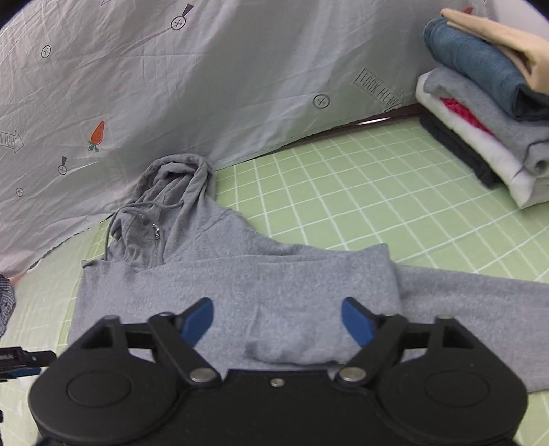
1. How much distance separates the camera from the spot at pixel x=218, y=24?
29.9 cm
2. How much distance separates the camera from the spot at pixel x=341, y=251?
25.2 cm
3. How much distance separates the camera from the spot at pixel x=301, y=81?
38.8 cm
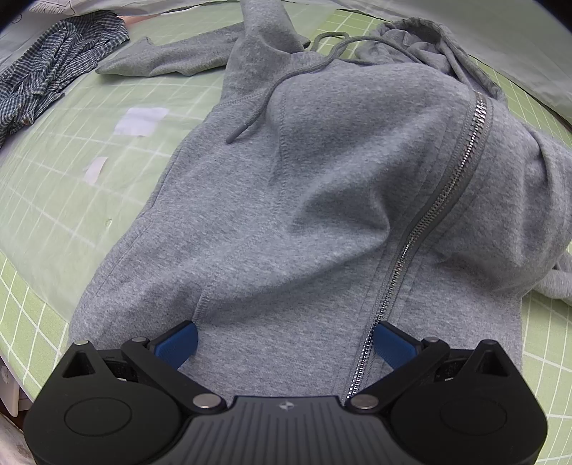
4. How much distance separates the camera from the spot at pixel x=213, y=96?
28.1 cm
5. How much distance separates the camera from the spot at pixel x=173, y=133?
26.4 cm
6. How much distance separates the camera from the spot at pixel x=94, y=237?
22.9 cm
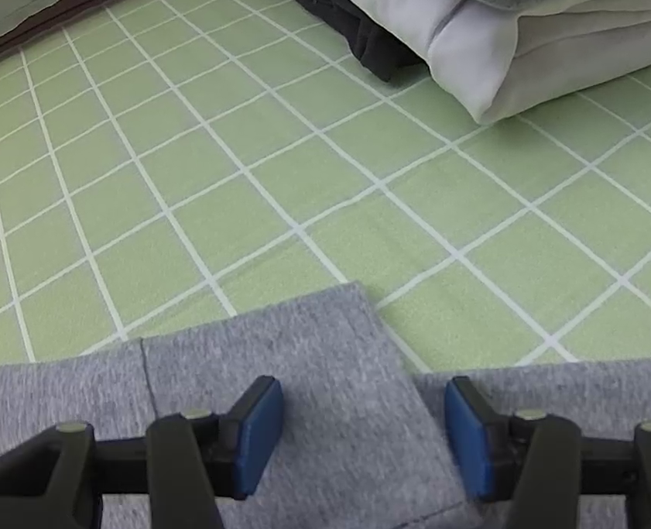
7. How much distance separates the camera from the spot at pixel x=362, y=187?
23.3 cm
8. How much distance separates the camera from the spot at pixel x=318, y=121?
26.5 cm
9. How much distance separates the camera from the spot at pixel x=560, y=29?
23.1 cm
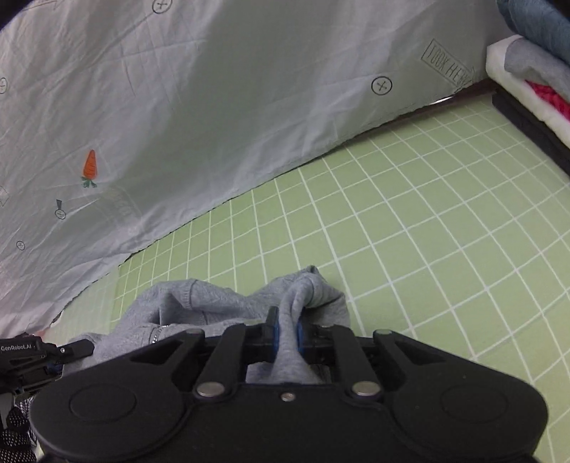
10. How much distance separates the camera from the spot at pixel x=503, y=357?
14.1 cm
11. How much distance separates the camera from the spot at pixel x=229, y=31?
22.5 cm
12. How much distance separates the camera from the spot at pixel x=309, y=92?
30.9 cm
